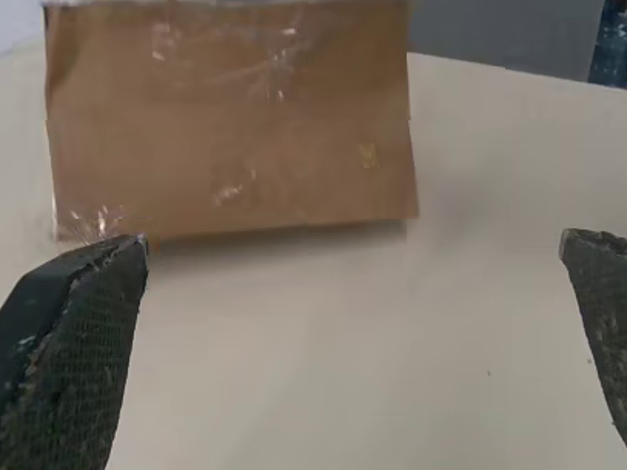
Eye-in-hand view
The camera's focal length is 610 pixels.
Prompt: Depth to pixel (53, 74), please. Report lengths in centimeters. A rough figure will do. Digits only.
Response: 30

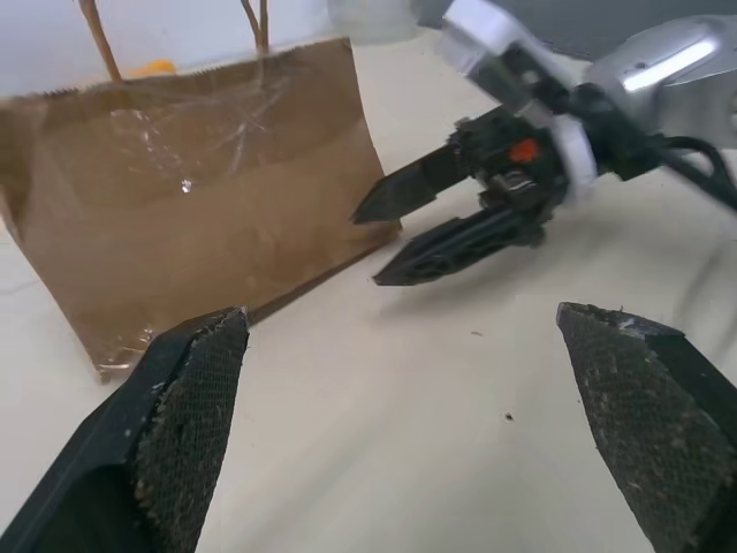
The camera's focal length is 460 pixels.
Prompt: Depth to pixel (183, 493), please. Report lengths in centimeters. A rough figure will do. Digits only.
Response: 7

